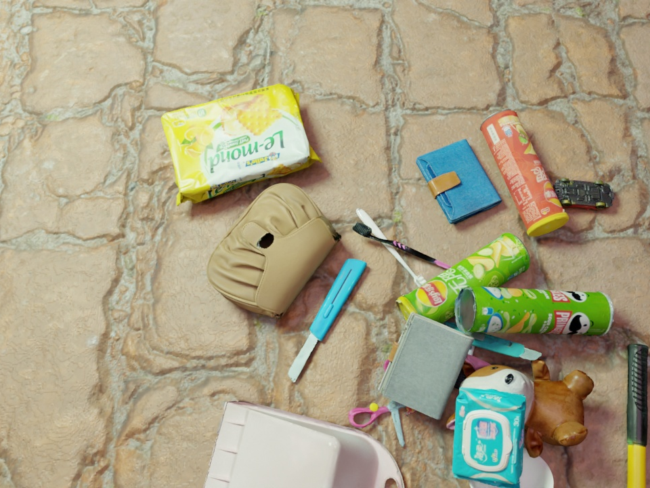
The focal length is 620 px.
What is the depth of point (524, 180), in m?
1.014
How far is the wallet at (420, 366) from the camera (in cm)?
91.6
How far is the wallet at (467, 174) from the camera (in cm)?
106.0
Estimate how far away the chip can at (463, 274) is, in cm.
98.2
